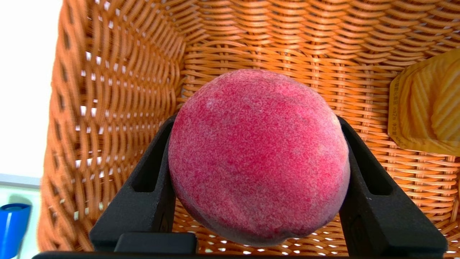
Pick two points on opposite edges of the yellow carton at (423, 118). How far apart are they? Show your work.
True size ≈ 5.9 cm
Edges: (423, 60), (423, 151)
Size in the image = 151 − 60 = 91 px
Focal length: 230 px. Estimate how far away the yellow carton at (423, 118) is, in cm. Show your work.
Distance from the camera = focal length × true size ÷ size in the image = 230 × 5.9 ÷ 91 = 14.9 cm
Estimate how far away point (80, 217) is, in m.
0.11
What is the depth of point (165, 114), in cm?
17.1
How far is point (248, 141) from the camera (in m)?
0.08
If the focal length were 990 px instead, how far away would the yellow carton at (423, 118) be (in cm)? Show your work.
Distance from the camera = focal length × true size ÷ size in the image = 990 × 5.9 ÷ 91 = 64.2 cm
